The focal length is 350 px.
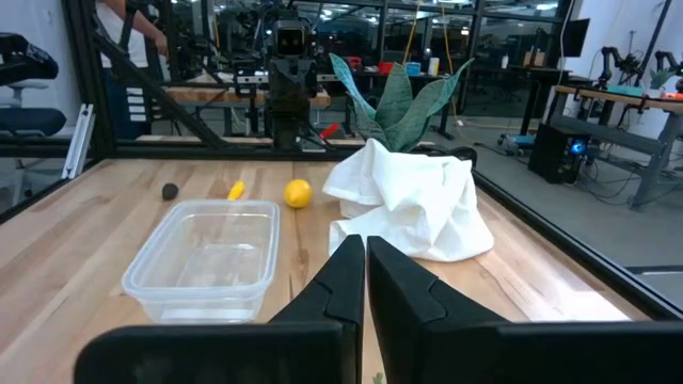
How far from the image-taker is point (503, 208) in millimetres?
557

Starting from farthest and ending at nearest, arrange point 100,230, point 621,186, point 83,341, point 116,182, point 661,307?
point 621,186 > point 116,182 > point 100,230 > point 661,307 > point 83,341

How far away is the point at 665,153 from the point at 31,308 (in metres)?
3.49

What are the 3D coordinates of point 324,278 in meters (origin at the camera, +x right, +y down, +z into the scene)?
(-0.003, 0.019, 0.075)

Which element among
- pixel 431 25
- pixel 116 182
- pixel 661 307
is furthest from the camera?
pixel 431 25

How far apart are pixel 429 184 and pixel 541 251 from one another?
17.6cm

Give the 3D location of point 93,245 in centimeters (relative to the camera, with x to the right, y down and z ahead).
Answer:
(-28.7, 6.4, 40.2)

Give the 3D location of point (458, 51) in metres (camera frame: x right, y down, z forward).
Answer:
(1.326, -1.565, 3.888)

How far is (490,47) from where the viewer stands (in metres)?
3.89

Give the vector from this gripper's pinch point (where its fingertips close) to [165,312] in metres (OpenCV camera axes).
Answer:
(-0.154, 0.081, 0.175)

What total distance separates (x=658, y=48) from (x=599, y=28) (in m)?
0.54

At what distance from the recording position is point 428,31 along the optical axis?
3.81 meters

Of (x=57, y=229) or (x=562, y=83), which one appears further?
(x=562, y=83)

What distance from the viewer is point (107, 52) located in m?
0.63

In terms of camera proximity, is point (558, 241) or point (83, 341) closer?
point (83, 341)

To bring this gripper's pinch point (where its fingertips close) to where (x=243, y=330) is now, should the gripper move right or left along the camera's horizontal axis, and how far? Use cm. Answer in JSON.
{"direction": "left", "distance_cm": 2.0}

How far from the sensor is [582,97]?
3.09m

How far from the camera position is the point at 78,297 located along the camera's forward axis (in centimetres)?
32.4

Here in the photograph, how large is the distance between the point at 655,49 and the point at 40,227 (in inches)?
182.73

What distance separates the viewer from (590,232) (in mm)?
2292

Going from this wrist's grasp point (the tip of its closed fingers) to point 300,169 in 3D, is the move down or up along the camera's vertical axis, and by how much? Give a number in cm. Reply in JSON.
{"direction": "up", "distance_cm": 6.2}

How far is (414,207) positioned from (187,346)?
0.37 metres

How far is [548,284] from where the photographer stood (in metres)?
0.39

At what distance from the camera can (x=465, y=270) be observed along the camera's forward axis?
0.40 metres

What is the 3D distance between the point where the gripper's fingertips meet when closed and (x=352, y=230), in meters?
0.33

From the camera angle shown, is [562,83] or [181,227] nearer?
[181,227]

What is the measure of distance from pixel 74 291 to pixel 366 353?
0.925ft
